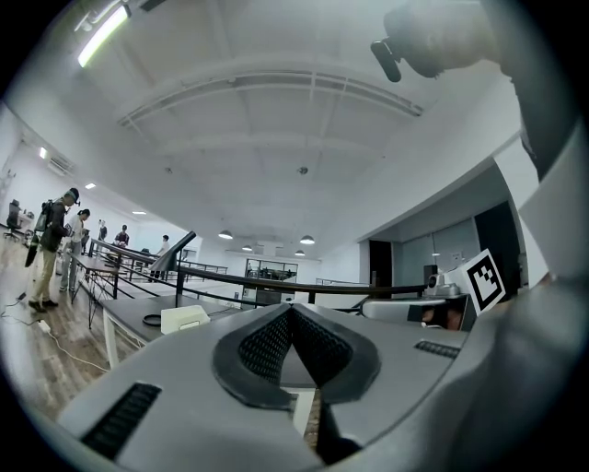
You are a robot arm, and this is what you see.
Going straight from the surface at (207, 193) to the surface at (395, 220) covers 5.57 meters.
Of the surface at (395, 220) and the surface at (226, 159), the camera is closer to the surface at (395, 220).
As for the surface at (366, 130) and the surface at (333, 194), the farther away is the surface at (333, 194).
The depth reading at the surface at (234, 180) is 3.81 meters.
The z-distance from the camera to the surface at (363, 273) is 3.70 meters.
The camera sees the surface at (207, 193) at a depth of 4.44 meters.
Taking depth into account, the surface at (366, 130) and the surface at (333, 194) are 2.15 meters apart.
